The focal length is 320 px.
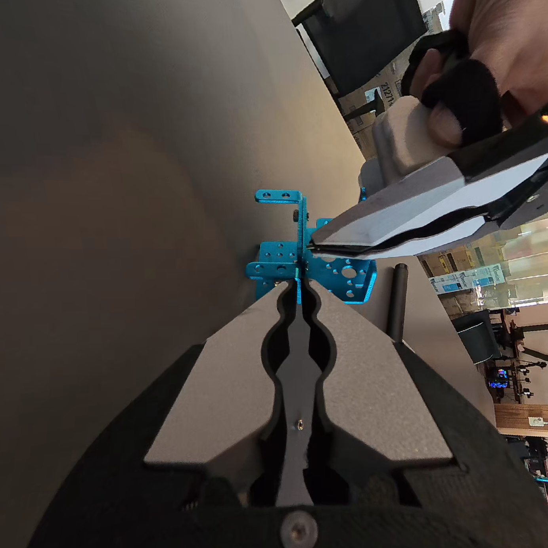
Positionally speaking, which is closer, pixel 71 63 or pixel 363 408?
pixel 363 408

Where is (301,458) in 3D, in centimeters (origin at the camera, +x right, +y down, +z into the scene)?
(1.8, 11.4, 18.1)

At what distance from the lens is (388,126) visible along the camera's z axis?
0.152 meters

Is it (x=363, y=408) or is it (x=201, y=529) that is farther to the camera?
(x=363, y=408)

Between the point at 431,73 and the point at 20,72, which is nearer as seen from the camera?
the point at 20,72

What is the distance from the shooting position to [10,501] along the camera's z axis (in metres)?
0.089

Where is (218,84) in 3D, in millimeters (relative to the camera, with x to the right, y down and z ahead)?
(-29, -105, 201)

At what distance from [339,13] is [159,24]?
2.065 meters

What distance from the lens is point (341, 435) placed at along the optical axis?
2.53 inches

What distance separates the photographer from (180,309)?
145mm

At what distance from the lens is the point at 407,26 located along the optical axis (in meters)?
1.821

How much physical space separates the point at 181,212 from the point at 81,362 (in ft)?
0.255

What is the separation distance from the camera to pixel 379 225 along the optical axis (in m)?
0.138

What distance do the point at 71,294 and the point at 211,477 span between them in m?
0.085

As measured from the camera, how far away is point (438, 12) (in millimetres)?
1913

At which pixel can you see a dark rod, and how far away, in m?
[397,300], 0.340 m

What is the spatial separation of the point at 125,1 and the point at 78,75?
0.053m

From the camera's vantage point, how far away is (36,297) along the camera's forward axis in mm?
108
